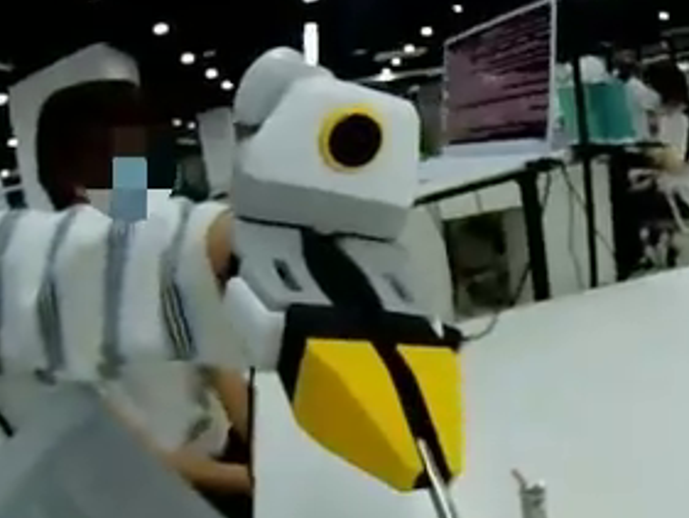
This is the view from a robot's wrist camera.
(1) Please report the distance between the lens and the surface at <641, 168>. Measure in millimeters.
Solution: 2285 mm
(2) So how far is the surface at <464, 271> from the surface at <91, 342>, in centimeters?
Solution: 244.2 cm
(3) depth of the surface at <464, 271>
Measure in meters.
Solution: 2.608 m
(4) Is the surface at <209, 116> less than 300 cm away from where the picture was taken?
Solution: No
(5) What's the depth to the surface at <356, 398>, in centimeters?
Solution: 13.2 cm
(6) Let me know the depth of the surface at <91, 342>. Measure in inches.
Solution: 11.4 in
